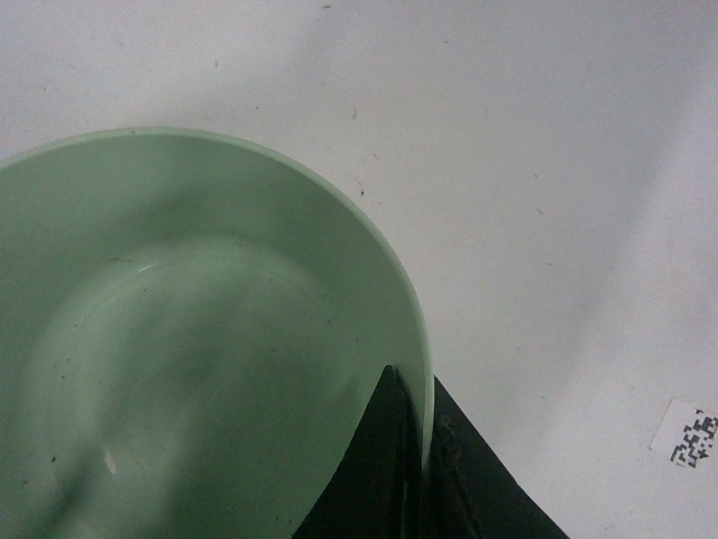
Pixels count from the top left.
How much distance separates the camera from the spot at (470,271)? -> The depth is 0.137 m.
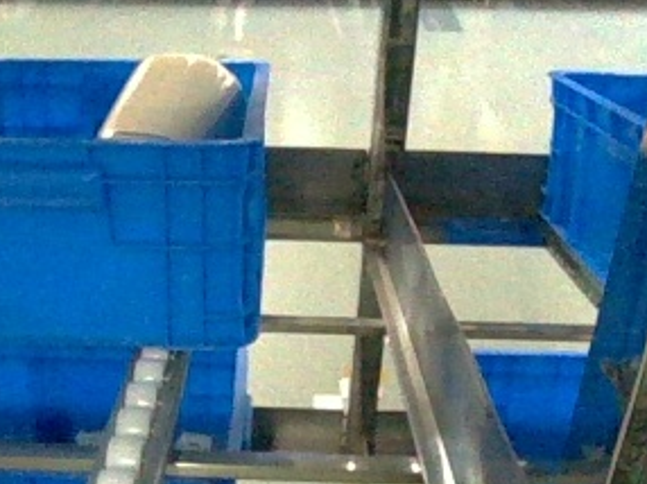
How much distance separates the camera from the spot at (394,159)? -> The depth is 1.043 m.
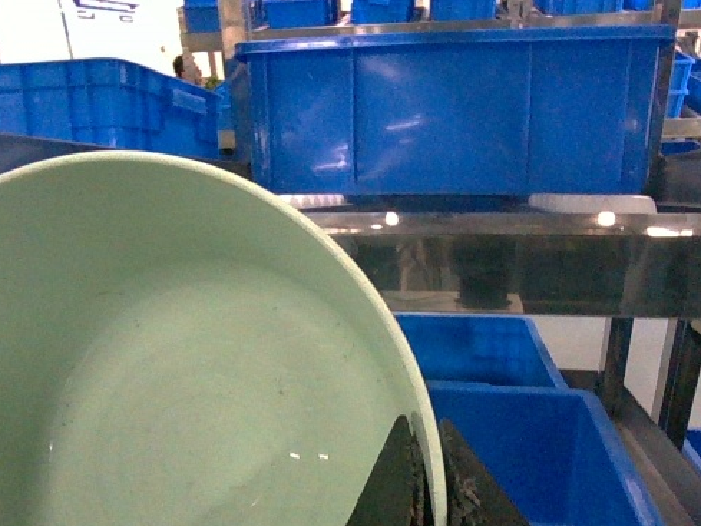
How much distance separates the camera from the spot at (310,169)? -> The depth is 0.695 m.
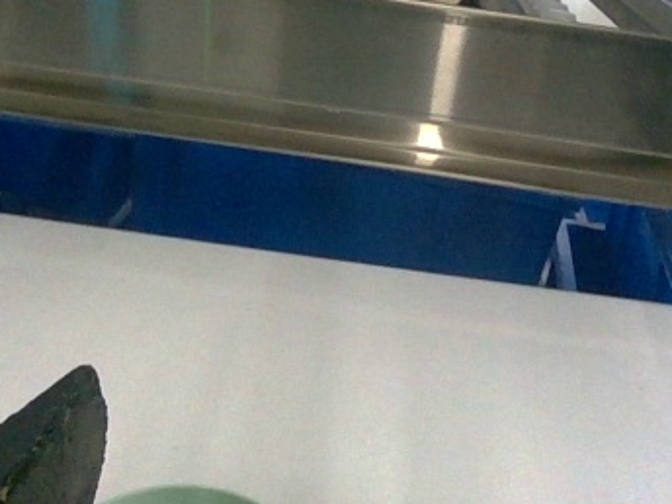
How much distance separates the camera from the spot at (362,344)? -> The depth is 0.469 m.
